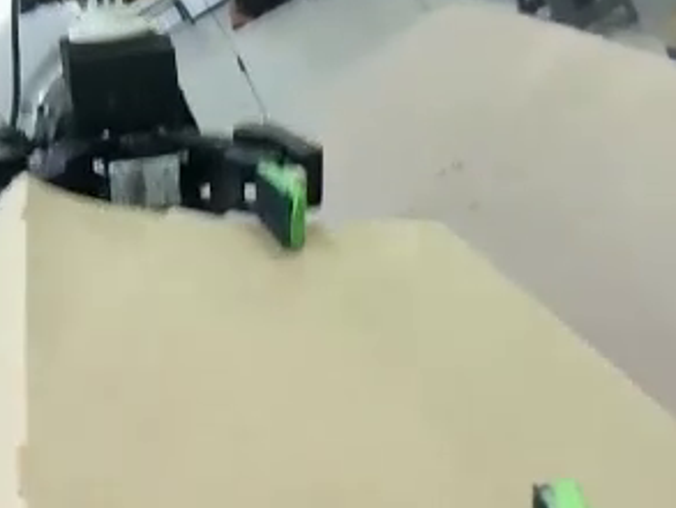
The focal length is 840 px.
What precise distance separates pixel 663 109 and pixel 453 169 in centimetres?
15.2

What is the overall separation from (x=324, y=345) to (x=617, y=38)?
8.565 ft

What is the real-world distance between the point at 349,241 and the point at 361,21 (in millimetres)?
3500

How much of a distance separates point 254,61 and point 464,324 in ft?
12.69

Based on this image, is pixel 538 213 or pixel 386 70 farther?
pixel 386 70

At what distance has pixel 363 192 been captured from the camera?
2.011 feet

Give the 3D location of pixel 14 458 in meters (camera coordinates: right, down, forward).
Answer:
(-0.064, 0.041, 0.153)

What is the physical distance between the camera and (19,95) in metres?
0.41

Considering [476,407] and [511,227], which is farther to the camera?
[511,227]

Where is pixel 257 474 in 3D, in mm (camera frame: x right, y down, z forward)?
(-17, 47, 174)

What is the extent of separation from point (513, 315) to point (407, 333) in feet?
0.17

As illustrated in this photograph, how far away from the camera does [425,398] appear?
22.5cm

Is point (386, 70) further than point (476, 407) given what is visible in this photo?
Yes

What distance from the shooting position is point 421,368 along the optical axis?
0.24 meters

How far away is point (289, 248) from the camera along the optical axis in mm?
313

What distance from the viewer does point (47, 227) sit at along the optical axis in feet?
0.89

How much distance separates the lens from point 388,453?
196mm

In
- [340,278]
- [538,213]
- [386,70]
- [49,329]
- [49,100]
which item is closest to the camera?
[49,329]

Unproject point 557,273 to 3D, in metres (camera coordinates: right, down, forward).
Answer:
(0.120, 0.010, 0.445)

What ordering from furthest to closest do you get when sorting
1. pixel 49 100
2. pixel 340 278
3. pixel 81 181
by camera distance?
pixel 49 100
pixel 81 181
pixel 340 278

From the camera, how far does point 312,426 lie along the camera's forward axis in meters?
0.20

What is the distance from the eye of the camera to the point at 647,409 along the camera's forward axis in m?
0.24

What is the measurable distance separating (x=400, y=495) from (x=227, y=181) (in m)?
0.20
